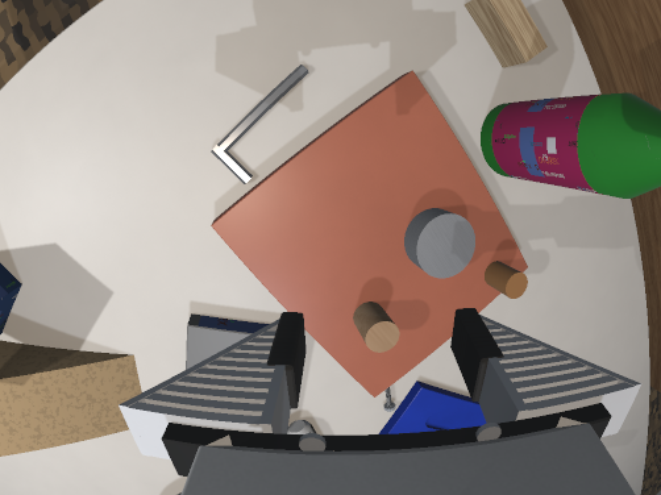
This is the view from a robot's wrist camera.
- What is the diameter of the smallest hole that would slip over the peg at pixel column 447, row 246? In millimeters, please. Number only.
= 41
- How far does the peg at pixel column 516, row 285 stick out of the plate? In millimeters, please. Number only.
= 27
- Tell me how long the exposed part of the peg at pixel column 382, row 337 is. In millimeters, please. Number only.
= 30
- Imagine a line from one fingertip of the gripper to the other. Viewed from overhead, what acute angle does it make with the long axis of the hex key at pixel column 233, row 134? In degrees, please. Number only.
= 43
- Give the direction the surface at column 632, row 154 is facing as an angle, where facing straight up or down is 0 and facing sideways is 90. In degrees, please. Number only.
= 65
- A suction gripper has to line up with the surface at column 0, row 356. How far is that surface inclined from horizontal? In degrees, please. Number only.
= 90
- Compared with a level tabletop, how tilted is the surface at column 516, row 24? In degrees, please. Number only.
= 0
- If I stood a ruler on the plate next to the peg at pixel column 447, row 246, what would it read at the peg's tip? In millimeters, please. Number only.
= 20
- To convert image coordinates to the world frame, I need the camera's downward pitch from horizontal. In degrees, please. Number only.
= 71
